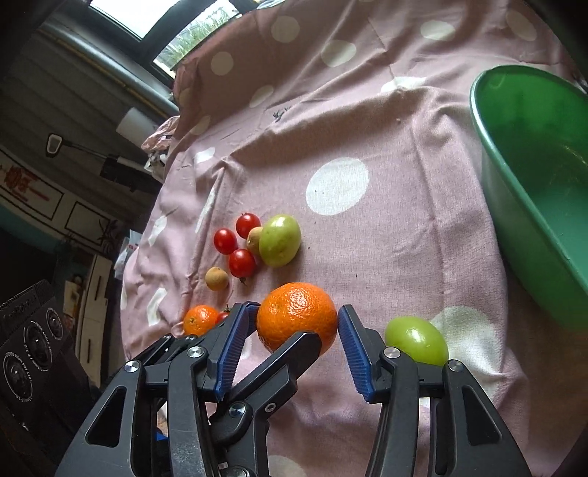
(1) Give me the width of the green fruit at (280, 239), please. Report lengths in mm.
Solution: 35
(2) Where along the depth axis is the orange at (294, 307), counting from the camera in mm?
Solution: 109
